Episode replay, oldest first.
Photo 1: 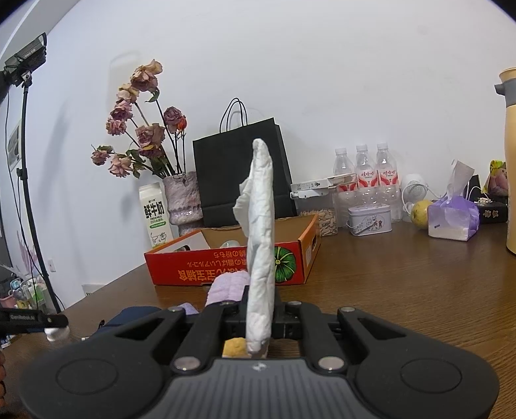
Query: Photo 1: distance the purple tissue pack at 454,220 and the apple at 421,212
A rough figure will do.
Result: approx. 10 cm
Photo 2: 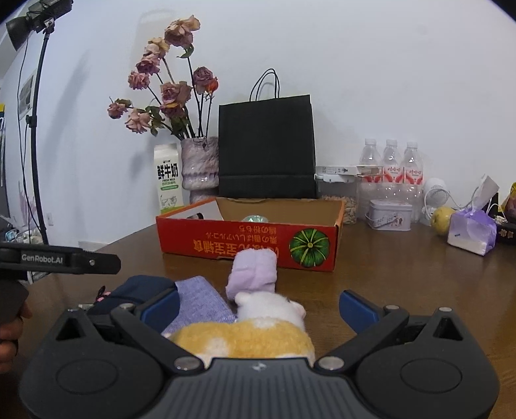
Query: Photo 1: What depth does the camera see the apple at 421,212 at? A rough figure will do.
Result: approx. 47 cm
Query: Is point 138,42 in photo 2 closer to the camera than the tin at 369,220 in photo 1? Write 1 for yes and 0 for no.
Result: 0
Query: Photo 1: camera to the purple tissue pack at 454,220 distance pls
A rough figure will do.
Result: approx. 37 cm
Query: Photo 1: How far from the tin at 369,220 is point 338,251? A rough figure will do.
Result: approx. 13 cm
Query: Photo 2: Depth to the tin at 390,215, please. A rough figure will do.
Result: approx. 52 cm
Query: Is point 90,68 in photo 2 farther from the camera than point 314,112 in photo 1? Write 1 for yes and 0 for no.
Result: 1
